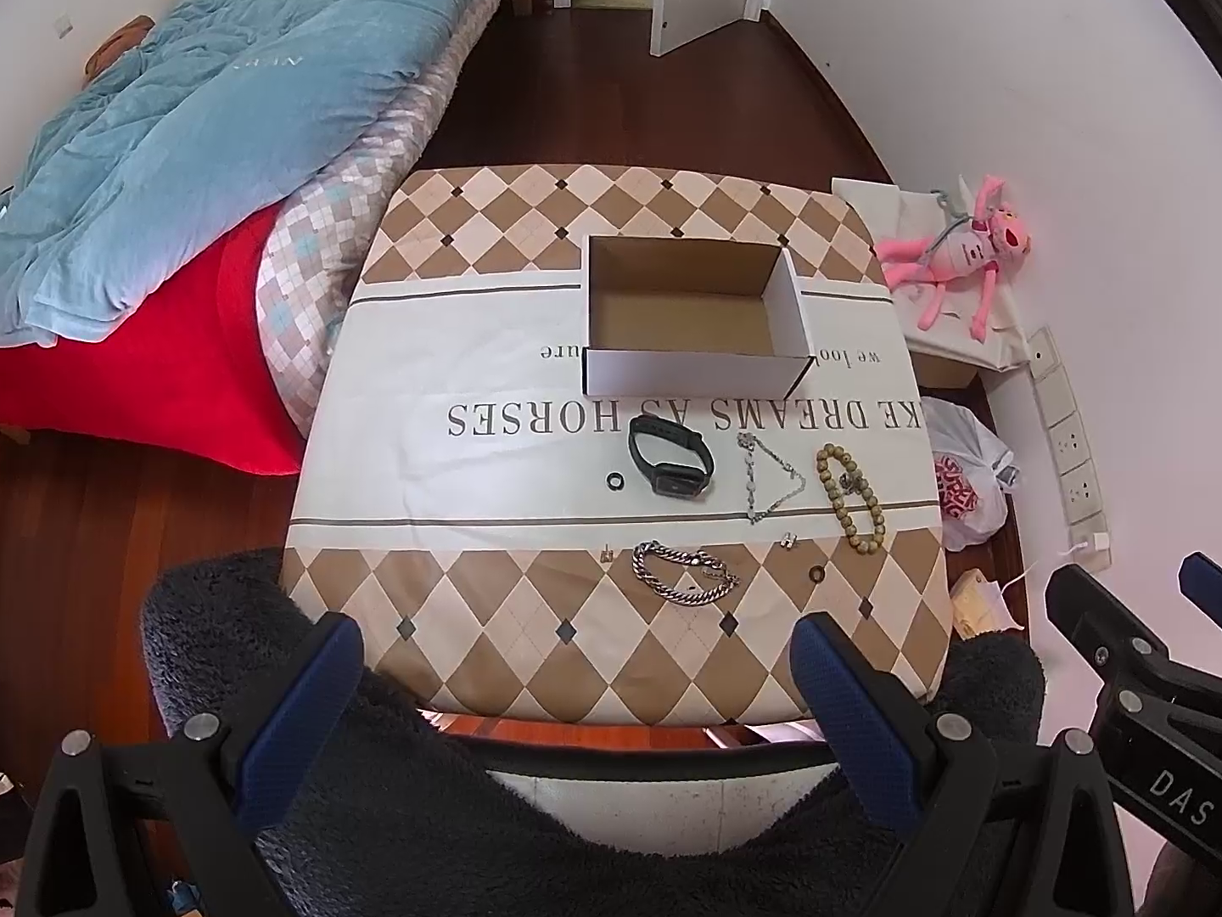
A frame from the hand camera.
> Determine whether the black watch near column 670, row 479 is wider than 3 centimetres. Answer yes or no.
yes
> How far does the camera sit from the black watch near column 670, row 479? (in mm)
377 millimetres, roughly.
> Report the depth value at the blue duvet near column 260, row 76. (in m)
It's roughly 0.407 metres from the lens.
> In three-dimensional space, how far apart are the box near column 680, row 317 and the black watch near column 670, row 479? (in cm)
Looks like 16.8 centimetres.
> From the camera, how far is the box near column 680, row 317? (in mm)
Its depth is about 458 millimetres.
